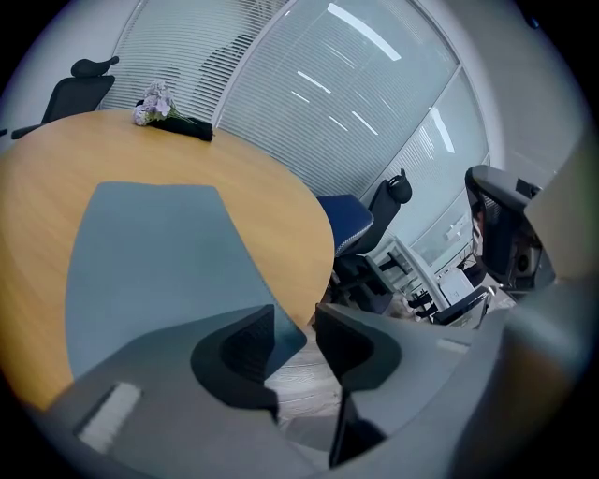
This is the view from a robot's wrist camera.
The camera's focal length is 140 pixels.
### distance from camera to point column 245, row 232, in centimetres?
18.1 centimetres

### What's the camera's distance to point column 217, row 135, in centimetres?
49.2 centimetres

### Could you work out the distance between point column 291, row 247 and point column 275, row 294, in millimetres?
88 millimetres

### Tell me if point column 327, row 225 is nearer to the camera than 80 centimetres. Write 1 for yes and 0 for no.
1

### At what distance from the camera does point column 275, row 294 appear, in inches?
5.5 inches

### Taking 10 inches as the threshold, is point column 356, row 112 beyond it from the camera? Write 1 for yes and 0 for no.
1

